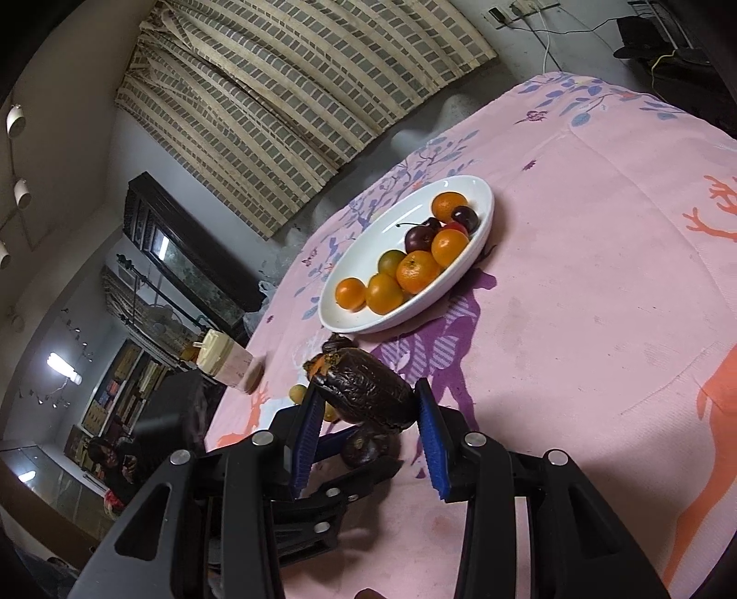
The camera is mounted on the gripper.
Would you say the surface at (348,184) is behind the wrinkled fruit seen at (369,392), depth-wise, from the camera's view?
yes
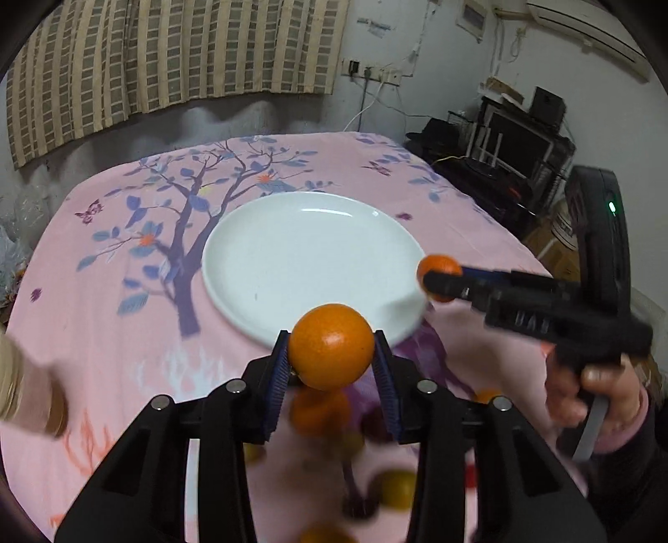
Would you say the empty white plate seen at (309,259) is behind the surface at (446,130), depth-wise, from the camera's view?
no
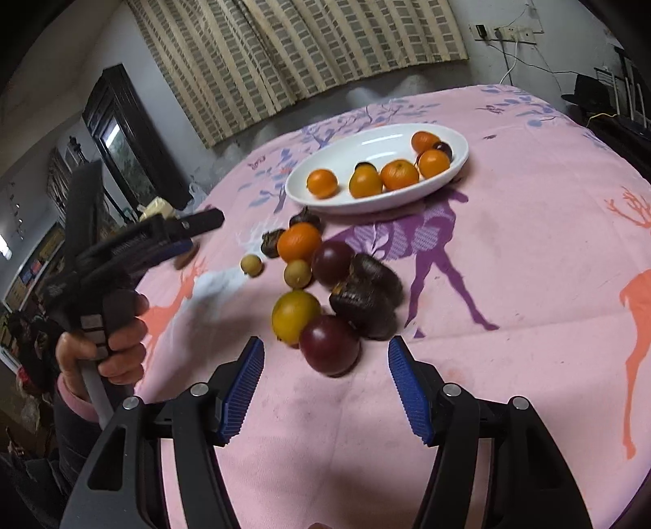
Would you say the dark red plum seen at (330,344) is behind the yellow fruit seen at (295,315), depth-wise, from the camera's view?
no
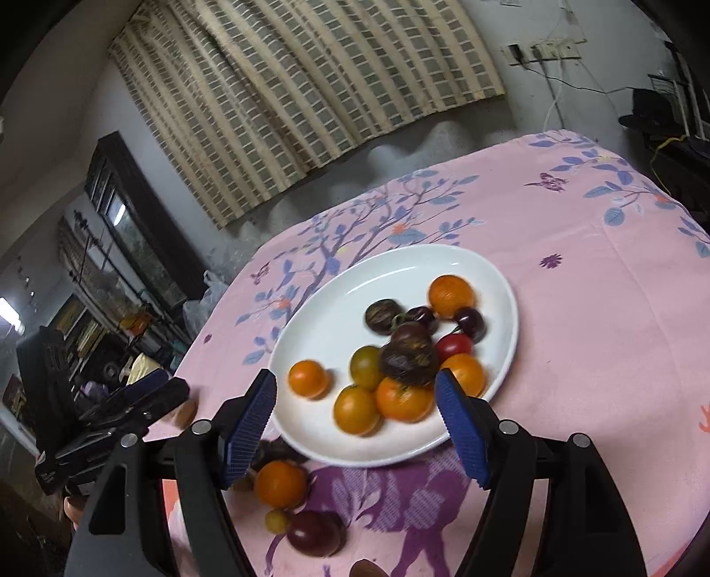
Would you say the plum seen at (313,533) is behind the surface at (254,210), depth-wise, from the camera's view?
no
